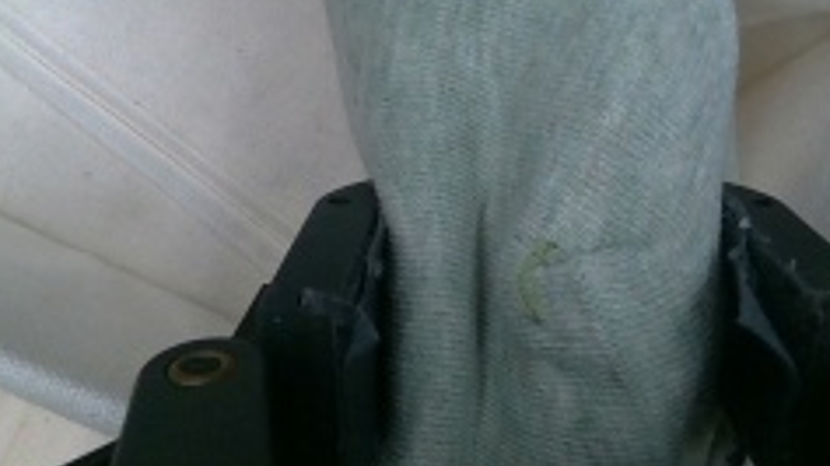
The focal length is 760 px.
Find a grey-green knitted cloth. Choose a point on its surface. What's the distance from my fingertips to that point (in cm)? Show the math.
Where the fingertips would meet: pixel (541, 254), depth: about 11.4 cm
Grey-green knitted cloth: pixel (530, 5), depth: about 8.8 cm
Forward = object depth - fingertip depth = 8.8 - 11.4 = -2.6 cm
Right of the fingertips: about -0.3 cm
Down from the fingertips: about -3.1 cm
Distance = sqrt(forward^2 + right^2 + down^2) = sqrt((-2.6)^2 + (-0.3)^2 + (-3.1)^2) = 4.1 cm
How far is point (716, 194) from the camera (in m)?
0.09
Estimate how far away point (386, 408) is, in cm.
8.5
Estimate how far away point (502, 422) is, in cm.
8.5
